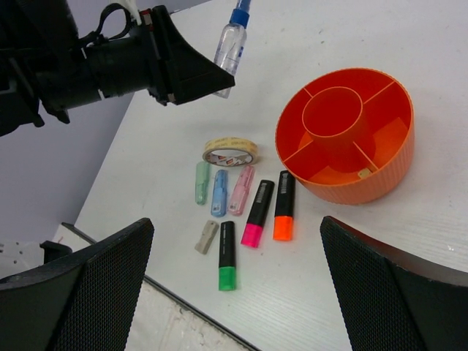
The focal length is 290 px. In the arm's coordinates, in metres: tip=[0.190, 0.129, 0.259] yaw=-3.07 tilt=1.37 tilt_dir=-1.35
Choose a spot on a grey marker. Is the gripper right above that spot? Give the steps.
Grey marker: pixel (207, 237)
Spot straight below the gripper: (365, 270)
Gap right in the image: about -0.238 m
Gap up in the image: about 0.071 m
Image right, in the arm's axes = (cos(yaw), sin(yaw)) = (cos(-3.07), sin(-3.07)) = (-0.997, -0.072)
Image up, in the arm's axes = (-sin(yaw), cos(yaw)) = (0.072, -0.997)
Move = gap right * image right + gap up * image up = -0.238 * (-0.997, -0.072) + 0.071 * (0.072, -0.997) = (0.242, -0.054) m
New position = tip + move = (0.190, 0.129) + (0.242, -0.054) = (0.432, 0.075) m
Length of the move = sqrt(0.242^2 + (-0.054)^2) = 0.248 m
Lined up (within 0.02 m)? 0.248 >= 0.02, so no
